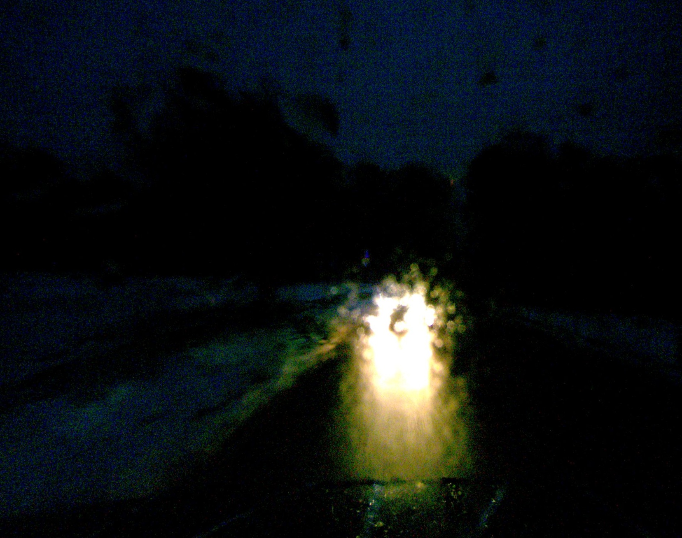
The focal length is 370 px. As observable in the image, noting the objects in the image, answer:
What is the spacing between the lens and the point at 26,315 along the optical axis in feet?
36.5

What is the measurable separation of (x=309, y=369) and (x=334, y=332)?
17.2 feet

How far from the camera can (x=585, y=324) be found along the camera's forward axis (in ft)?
82.7

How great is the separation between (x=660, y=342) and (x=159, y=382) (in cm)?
2285

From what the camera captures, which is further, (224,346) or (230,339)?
(230,339)

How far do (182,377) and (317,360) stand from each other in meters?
3.10

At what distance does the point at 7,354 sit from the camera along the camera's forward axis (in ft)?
24.3

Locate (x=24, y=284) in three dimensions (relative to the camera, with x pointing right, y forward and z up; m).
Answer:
(-17.01, 22.21, -0.95)

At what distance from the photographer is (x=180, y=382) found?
638 centimetres

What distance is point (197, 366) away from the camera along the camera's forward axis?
714 centimetres

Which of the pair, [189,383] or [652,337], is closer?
[189,383]

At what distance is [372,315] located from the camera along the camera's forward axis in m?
20.9

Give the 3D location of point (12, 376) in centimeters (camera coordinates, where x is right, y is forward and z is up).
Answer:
(-488, 609, -164)

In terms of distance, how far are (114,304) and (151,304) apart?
117cm

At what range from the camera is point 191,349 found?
805 cm

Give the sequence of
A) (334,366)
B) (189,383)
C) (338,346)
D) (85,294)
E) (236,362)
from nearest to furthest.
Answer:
(189,383)
(236,362)
(334,366)
(338,346)
(85,294)

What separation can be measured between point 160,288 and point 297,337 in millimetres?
17866

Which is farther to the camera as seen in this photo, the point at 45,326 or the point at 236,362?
the point at 45,326

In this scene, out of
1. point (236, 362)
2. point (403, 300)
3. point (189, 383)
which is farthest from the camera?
point (403, 300)

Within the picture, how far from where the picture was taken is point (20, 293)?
736 inches

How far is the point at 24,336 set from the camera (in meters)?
8.78

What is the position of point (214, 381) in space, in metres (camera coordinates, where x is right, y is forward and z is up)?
(-2.16, 6.62, -1.94)

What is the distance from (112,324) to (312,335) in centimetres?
544
